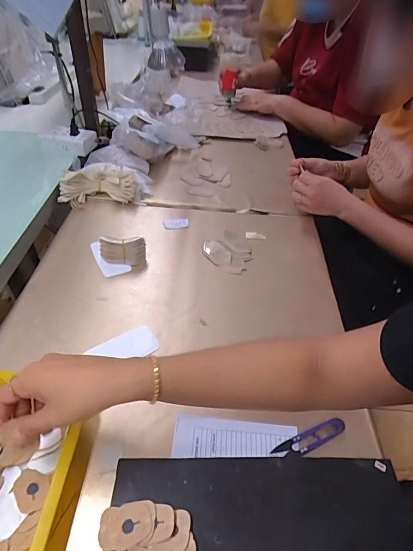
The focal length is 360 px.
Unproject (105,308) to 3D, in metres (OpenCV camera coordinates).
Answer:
(-0.162, 0.052, 0.574)

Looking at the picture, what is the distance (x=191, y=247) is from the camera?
689 mm

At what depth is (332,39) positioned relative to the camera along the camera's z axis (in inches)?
43.68

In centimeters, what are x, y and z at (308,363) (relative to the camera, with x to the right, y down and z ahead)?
(10.1, 8.6, 35.2)

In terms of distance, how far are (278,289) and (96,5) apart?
72.35 inches

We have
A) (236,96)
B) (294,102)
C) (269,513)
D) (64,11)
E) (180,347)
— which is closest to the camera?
(269,513)

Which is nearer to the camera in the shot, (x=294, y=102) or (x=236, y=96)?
(x=294, y=102)

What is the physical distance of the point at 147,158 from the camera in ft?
2.838

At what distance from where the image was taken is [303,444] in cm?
43.6

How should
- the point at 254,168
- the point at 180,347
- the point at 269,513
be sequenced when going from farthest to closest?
the point at 254,168, the point at 180,347, the point at 269,513

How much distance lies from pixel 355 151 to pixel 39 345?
114.9 centimetres

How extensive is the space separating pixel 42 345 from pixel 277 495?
1.213 ft

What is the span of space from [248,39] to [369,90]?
154.6 centimetres

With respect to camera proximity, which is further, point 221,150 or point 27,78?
point 27,78

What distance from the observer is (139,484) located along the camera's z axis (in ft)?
1.212

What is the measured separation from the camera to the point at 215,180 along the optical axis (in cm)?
86.4

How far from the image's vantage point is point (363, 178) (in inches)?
33.30

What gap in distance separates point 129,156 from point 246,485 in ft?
2.394

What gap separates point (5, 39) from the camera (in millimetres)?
992

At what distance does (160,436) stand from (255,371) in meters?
0.168

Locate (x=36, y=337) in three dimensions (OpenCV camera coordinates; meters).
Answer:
(-0.251, 0.091, 0.528)

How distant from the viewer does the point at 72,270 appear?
2.090 ft

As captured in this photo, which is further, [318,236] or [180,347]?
[318,236]
